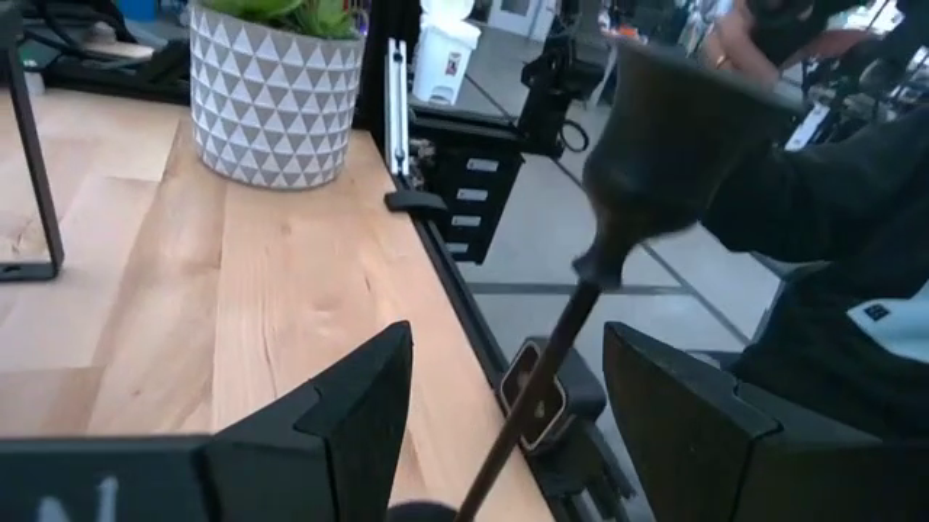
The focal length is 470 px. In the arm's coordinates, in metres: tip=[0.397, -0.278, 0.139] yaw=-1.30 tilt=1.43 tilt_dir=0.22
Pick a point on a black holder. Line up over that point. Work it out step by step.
Black holder: pixel (18, 270)
Going straight down, the gripper lands at: (511, 347)
Error right in the picture ≈ -0.228 m
Error up in the picture ≈ 0.136 m
Picture right, in the arm's axes = (cos(yaw), sin(yaw)) = (cos(-1.30), sin(-1.30)) = (0.267, -0.964)
Picture up, in the arm's axes = (-sin(yaw), cos(yaw)) = (0.964, 0.267)
Move = error right × picture right + error up × picture up = -0.228 × (0.267, -0.964) + 0.136 × (0.964, 0.267) = (0.070, 0.256) m
New position = tip + move = (0.397, -0.278) + (0.070, 0.256) = (0.467, -0.022) m
Length of the move = √(0.070² + 0.256²) = 0.265 m
Lined up to begin with (within 0.02 m)? 0.265 ≥ 0.02, so no
